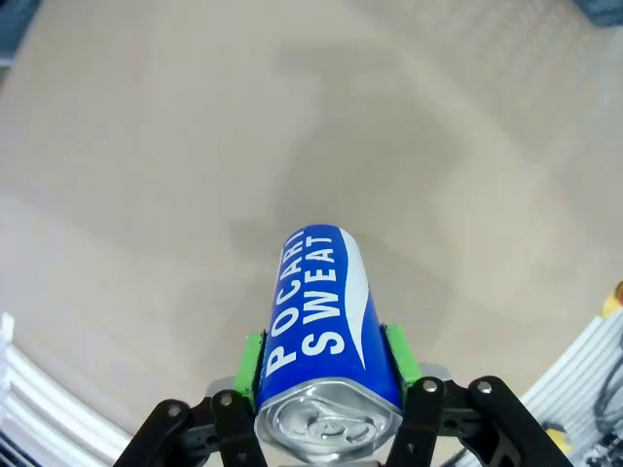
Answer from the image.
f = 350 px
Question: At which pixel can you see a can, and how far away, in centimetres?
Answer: (316, 322), 12.3 centimetres

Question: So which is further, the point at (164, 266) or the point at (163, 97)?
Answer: The point at (164, 266)

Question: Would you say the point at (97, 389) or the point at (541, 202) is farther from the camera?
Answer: The point at (97, 389)

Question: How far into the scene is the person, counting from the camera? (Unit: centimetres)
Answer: Not in the image

